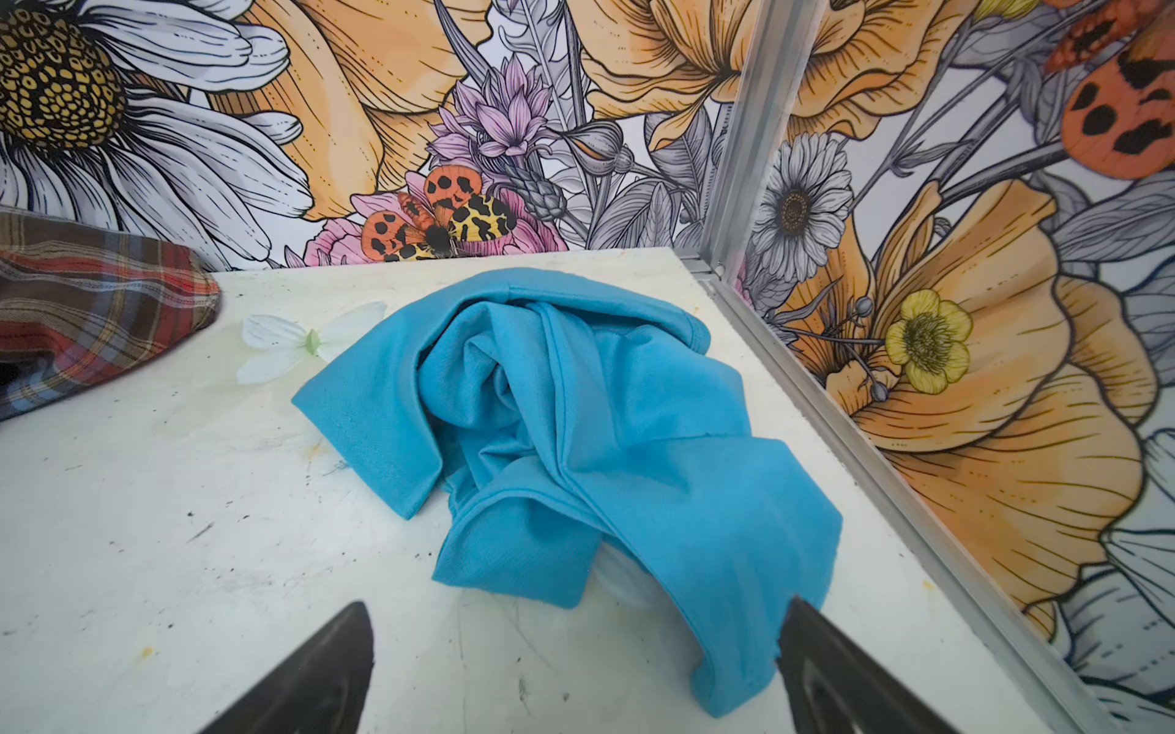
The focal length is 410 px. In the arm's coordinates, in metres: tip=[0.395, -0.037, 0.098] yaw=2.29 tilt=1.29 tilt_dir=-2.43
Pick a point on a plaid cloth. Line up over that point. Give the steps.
Plaid cloth: at (104, 296)
Where the gripper would land: (562, 718)
Error right in the image: about -0.311 m
Error up in the image: about 0.208 m
Image right, in the arm's axes = (cos(yaw), sin(yaw)) = (cos(2.29), sin(2.29)) = (-0.659, 0.752)
Image up, in the arm's axes = (-sin(yaw), cos(yaw)) = (-0.752, -0.659)
Move = error right * image right + error up * image up = -0.311 * (-0.659, 0.752) + 0.208 * (-0.752, -0.659) = (0.049, -0.371) m
Target = tip + move = (0.395, -0.037) + (0.049, -0.371) = (0.444, -0.408) m
Distance to move = sqrt(0.049^2 + (-0.371)^2) = 0.374 m
Lined up already (within 0.02 m)? 0.374 >= 0.02, so no
